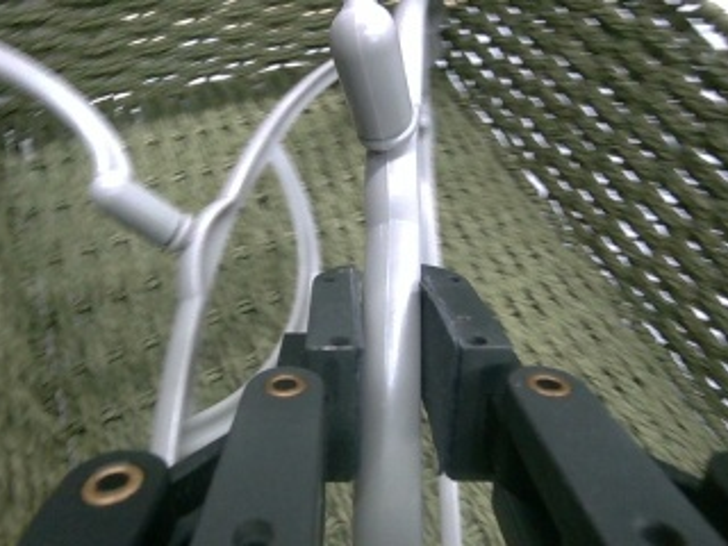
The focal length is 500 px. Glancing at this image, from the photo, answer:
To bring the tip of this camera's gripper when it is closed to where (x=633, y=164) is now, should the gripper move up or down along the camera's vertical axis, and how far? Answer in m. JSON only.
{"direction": "up", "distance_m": 0.054}

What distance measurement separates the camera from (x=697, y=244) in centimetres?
20.3

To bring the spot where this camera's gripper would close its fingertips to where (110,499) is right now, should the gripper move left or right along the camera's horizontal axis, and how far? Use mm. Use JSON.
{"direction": "left", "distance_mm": 33}

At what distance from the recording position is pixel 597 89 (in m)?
0.220

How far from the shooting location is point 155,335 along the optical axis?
0.195 metres

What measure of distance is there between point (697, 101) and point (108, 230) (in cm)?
24.2

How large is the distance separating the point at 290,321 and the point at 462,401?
0.440 feet

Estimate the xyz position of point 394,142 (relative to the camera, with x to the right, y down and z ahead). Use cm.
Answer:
(0.8, -3.2, 12.2)

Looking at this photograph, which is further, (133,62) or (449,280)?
(133,62)

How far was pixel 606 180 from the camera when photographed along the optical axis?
23.1 cm

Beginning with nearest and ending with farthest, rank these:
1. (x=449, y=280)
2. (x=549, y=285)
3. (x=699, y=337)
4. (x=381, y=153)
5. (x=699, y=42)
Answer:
1. (x=449, y=280)
2. (x=381, y=153)
3. (x=699, y=42)
4. (x=699, y=337)
5. (x=549, y=285)

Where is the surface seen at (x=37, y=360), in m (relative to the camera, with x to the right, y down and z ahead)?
(-0.117, 0.031, 0.171)

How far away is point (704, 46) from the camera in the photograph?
179mm

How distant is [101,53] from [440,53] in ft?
0.616

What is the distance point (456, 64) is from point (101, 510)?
0.977ft

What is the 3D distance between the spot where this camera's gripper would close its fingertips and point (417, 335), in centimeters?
1.9

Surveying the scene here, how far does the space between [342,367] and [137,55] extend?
8.69 inches

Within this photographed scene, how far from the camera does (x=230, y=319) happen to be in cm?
20.6

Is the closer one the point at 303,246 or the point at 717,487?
the point at 717,487

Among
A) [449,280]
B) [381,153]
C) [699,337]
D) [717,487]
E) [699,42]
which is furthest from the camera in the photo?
[699,337]

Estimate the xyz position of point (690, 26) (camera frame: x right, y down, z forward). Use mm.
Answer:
(118, -89, 181)

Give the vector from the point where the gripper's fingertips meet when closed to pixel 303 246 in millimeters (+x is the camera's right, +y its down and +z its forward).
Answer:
(-34, -20, 116)

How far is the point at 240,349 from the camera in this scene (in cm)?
20.1

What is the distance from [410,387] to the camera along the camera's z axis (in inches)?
3.55

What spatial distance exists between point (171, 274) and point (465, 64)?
203mm

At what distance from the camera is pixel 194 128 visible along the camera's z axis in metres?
0.251

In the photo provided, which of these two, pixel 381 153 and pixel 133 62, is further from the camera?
pixel 133 62
